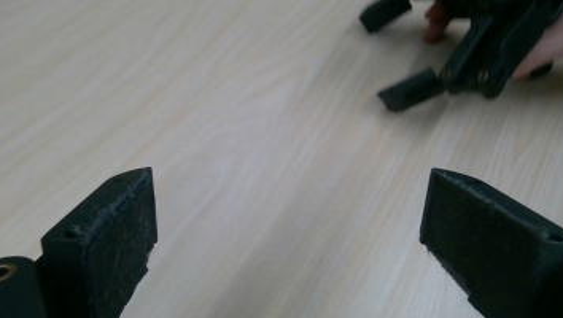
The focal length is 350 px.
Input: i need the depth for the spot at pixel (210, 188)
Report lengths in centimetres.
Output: 22.2cm
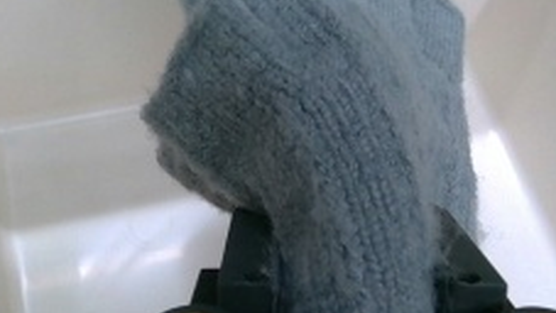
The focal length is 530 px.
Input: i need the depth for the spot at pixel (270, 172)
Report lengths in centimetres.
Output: 9.0cm
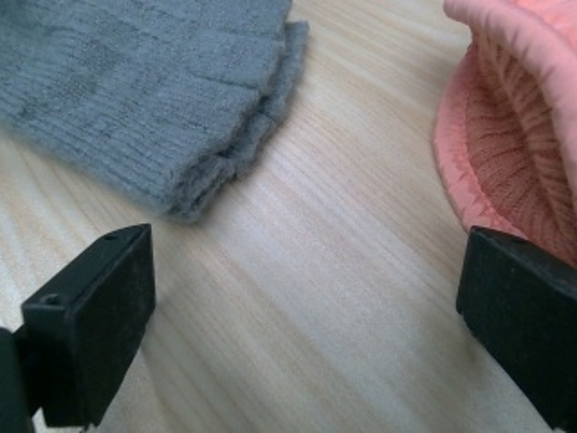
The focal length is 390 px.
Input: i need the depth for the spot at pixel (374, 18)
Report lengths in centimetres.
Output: 16.1cm
